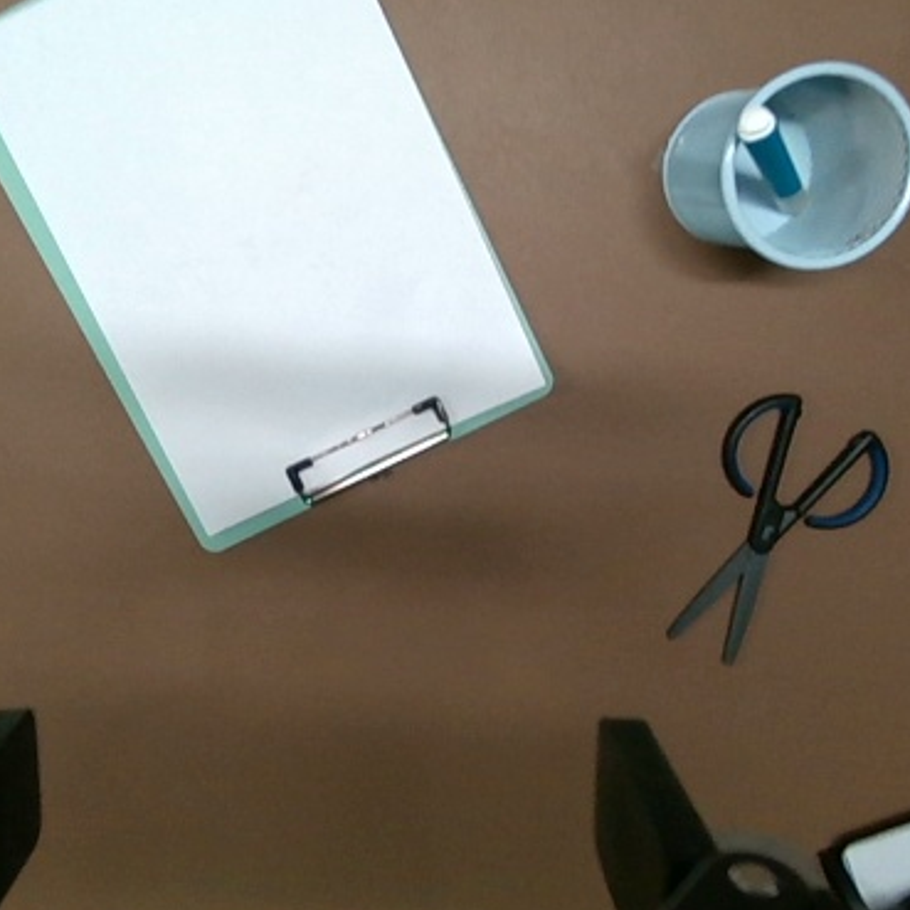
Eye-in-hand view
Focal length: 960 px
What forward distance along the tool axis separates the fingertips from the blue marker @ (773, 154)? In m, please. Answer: 0.286
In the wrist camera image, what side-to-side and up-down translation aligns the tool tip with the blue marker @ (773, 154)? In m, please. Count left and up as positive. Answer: [-0.189, 0.137]
